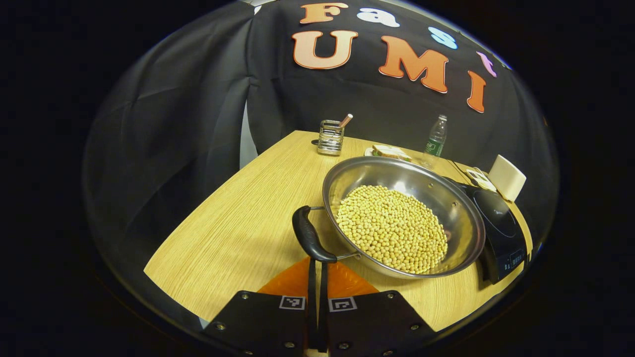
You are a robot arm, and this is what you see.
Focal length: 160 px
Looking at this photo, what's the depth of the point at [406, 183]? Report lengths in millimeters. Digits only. 314
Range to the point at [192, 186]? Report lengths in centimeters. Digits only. 51.5
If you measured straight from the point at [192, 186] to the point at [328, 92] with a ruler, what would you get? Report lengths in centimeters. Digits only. 78.5
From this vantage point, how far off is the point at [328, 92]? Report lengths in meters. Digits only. 0.661
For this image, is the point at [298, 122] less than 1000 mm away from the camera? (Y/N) Y
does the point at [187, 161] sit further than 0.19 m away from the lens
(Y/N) Y
